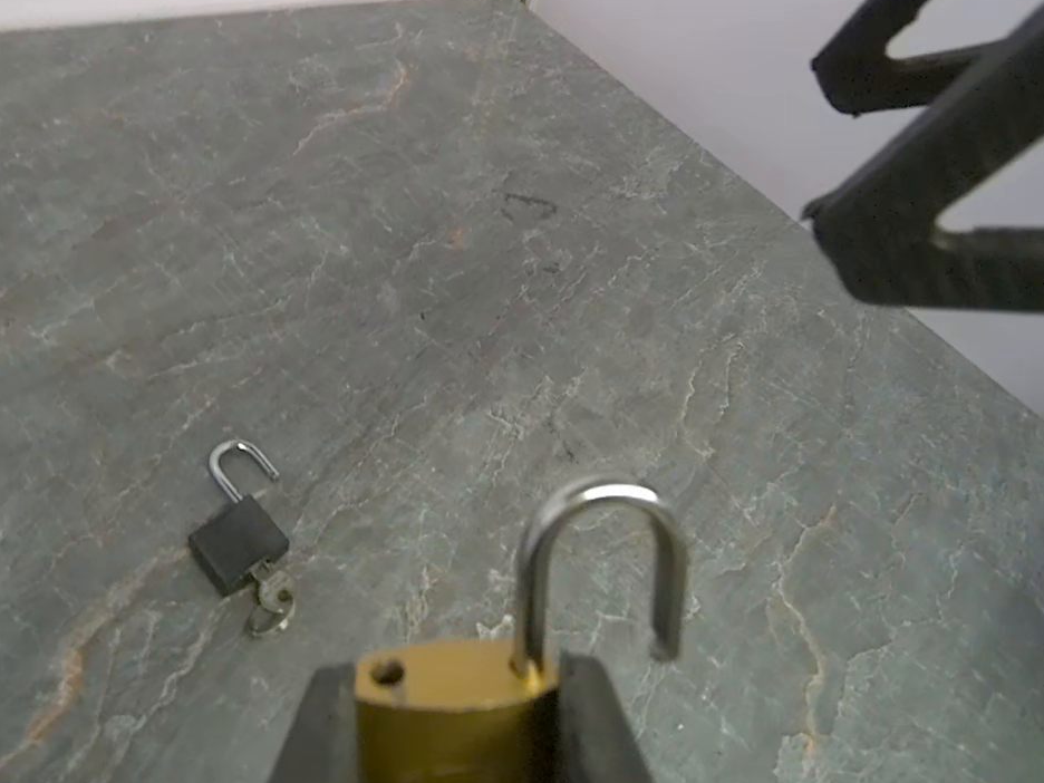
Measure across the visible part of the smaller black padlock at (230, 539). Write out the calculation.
Real size ≈ 3.8 cm
Endpoints: (190, 547), (282, 531)
Size in pixels = √((282 - 190)² + (547 - 531)²) = 93 px
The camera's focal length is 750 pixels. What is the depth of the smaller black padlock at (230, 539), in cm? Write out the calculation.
Distance from the camera = focal length × real size / size in pixels = 750 × 3.8 / 93 = 30.6 cm
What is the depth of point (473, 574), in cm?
34.4
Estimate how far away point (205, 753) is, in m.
0.271
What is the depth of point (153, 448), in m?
0.348
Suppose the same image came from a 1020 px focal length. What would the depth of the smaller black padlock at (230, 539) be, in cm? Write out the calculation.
Distance from the camera = focal length × real size / size in pixels = 1020 × 3.8 / 93 = 41.7 cm
